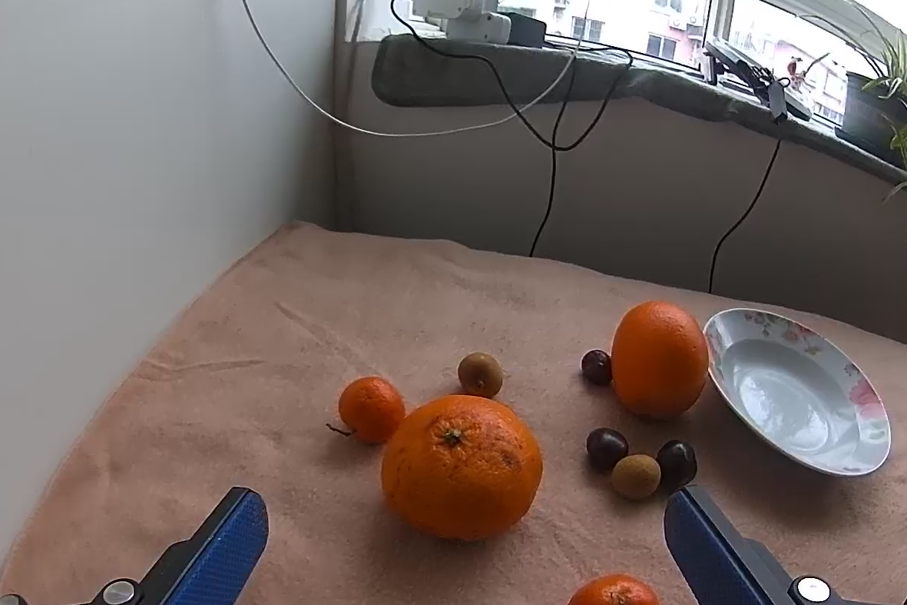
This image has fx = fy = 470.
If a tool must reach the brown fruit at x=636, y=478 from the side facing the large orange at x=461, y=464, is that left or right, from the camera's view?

Left.

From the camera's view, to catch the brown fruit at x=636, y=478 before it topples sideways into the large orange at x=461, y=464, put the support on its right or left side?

Left.

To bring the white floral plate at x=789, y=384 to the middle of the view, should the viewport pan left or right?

Right.

